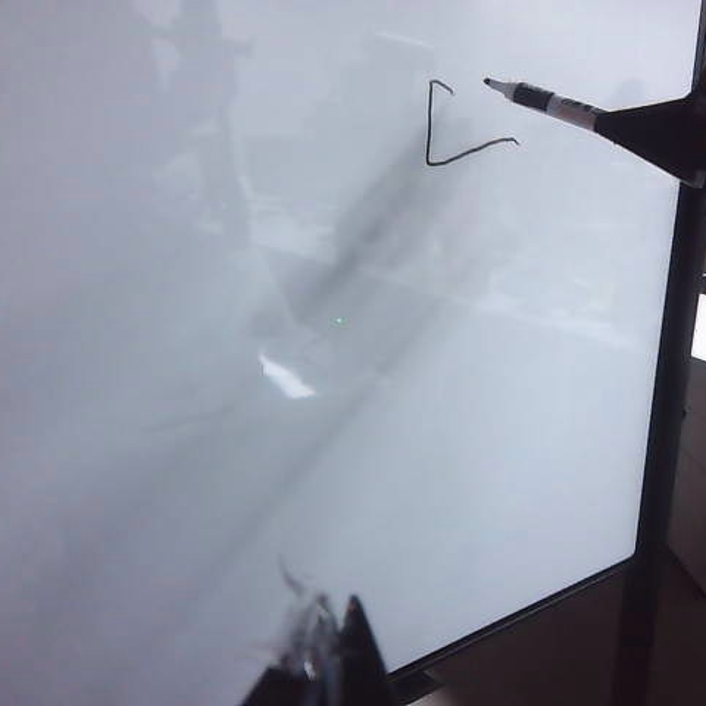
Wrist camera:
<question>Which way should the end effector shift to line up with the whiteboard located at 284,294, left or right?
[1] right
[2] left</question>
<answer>[2] left</answer>
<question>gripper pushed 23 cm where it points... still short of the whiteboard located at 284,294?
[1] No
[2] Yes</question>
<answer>[2] Yes</answer>
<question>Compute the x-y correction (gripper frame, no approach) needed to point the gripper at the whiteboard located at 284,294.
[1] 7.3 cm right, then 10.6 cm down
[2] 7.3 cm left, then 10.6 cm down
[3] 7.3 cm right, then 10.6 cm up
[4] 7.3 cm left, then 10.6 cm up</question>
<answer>[2] 7.3 cm left, then 10.6 cm down</answer>
